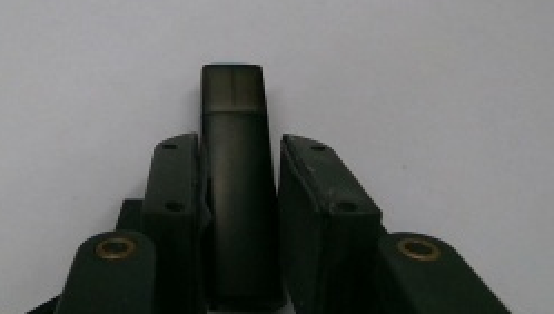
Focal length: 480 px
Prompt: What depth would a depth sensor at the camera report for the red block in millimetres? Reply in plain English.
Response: I can't find the red block in this picture.

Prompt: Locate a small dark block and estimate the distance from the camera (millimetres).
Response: (239, 185), 99 mm

